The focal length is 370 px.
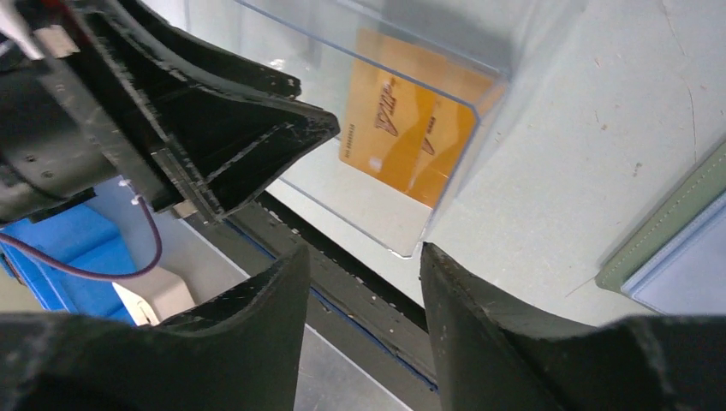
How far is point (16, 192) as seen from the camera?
14.8 centimetres

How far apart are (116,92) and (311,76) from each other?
0.444 feet

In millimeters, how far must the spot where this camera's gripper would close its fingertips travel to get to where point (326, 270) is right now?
211

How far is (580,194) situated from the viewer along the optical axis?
0.20m

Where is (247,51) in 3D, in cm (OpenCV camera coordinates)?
(-8.8, -11.6, 27.3)

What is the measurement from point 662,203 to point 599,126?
0.05 meters

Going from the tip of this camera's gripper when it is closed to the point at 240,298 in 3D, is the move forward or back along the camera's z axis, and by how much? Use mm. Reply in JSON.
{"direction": "back", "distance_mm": 61}

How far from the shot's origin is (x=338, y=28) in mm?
225

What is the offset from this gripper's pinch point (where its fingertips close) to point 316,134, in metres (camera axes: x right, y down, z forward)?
(-0.026, -0.056, 0.048)

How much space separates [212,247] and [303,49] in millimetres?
297

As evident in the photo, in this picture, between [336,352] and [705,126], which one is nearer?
[705,126]

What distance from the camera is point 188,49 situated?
195 mm

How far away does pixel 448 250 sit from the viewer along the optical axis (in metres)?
0.27

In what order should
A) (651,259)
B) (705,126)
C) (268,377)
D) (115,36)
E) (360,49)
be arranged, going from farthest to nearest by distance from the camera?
(360,49), (651,259), (705,126), (115,36), (268,377)

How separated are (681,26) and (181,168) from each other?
21.1 centimetres

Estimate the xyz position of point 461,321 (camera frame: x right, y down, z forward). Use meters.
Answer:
(0.021, 0.026, 0.082)

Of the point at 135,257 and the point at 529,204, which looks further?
the point at 135,257

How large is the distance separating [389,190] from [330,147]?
56 mm

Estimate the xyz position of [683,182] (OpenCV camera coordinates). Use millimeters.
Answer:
(149, -11, 170)

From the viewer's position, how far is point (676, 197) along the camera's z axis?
171 millimetres

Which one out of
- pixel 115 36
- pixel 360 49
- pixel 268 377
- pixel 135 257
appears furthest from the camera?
pixel 135 257

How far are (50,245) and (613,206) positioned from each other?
0.68 metres

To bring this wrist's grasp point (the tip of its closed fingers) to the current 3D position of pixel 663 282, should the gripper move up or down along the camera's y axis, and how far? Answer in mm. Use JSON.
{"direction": "down", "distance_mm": 22}

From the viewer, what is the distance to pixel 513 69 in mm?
186

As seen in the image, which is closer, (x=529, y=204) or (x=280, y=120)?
(x=280, y=120)

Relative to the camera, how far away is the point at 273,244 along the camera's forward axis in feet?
1.25

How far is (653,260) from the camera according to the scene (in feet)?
0.61
